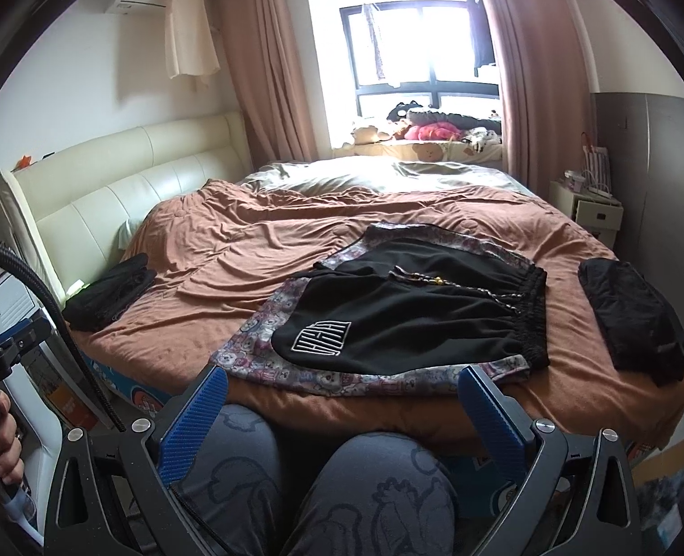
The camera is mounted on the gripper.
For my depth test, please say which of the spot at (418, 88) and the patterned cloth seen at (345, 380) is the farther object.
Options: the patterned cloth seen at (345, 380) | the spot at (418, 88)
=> the spot at (418, 88)
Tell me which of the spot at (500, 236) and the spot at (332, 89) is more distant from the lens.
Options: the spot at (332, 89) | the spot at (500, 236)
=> the spot at (332, 89)
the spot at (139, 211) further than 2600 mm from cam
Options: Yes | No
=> No
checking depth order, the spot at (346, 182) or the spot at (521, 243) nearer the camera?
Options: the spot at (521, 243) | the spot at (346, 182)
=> the spot at (521, 243)
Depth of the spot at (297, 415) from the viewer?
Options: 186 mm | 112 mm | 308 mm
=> 308 mm
